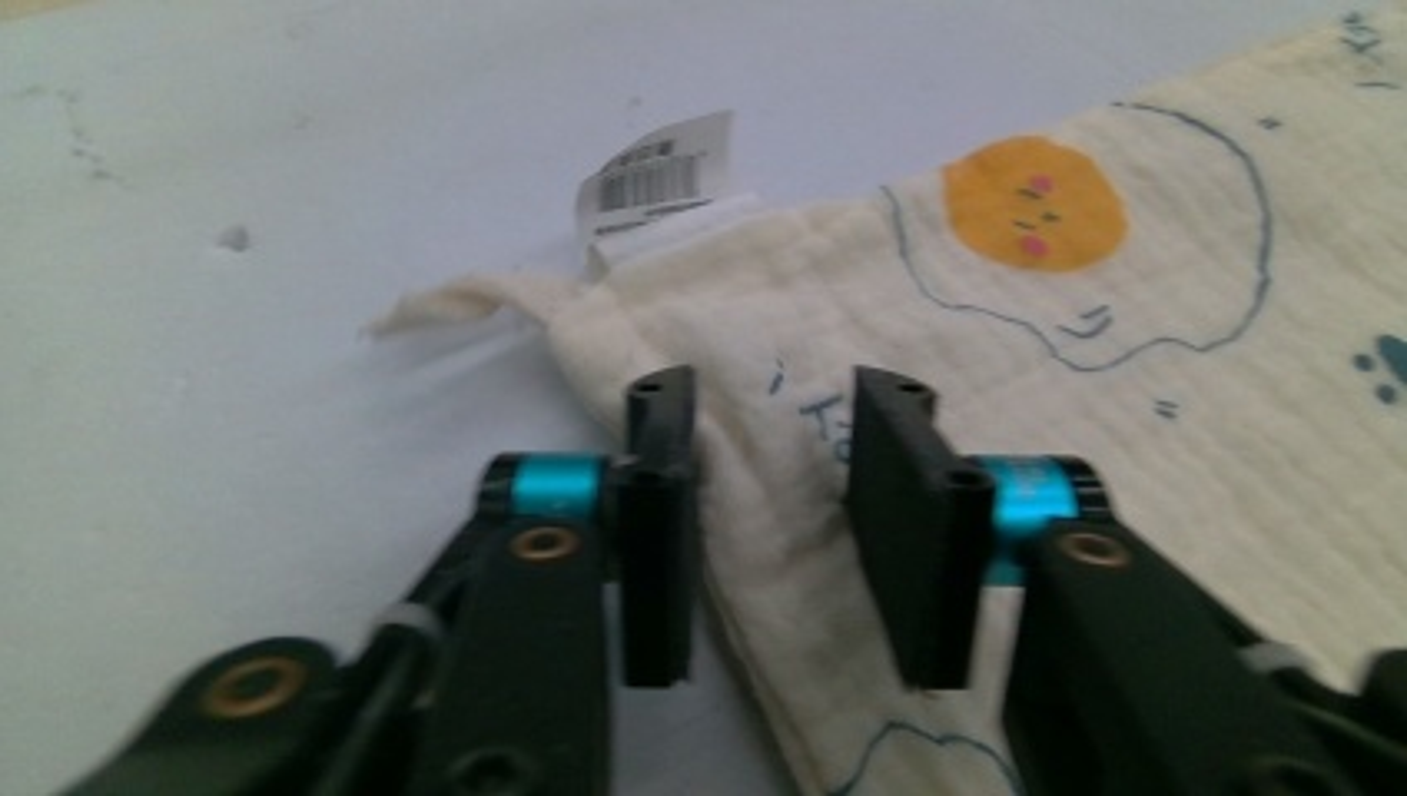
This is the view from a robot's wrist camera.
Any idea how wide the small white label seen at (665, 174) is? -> 1.2 cm
